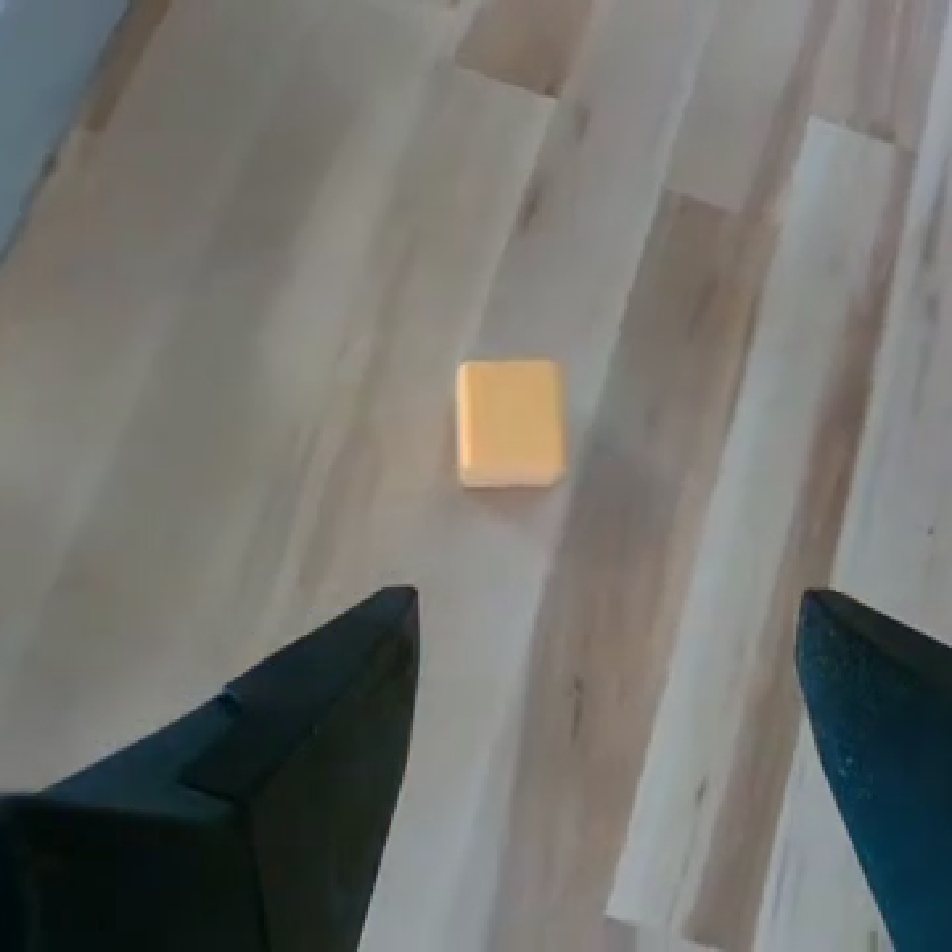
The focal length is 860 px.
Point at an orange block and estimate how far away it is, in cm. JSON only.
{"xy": [511, 421], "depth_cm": 23.8}
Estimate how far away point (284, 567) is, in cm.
24.7
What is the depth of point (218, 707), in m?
0.07
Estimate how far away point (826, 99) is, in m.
0.31
